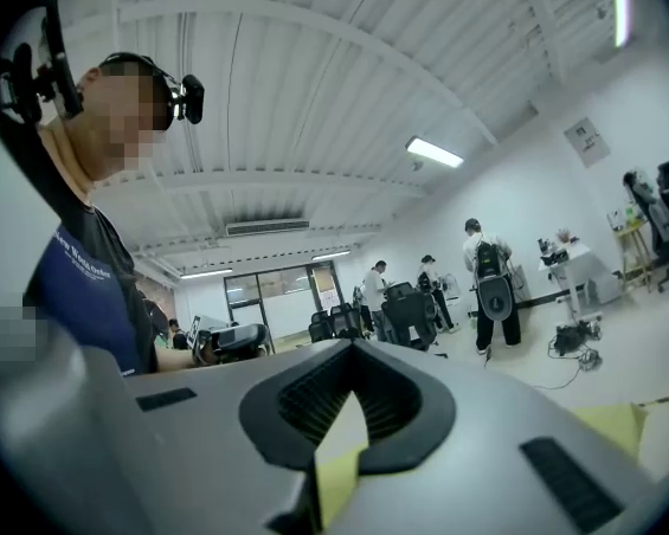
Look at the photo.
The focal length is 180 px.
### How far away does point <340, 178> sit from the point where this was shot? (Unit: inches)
Maybe 101.8 in.

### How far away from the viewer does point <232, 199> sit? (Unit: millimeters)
Roughly 2433 mm from the viewpoint.

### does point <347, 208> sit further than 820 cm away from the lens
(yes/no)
no

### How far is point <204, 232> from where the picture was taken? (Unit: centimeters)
Maybe 300.1 cm.

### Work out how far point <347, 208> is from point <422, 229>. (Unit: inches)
Estimated: 73.3 in.

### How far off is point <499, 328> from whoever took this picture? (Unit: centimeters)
Looks like 201.4 cm.

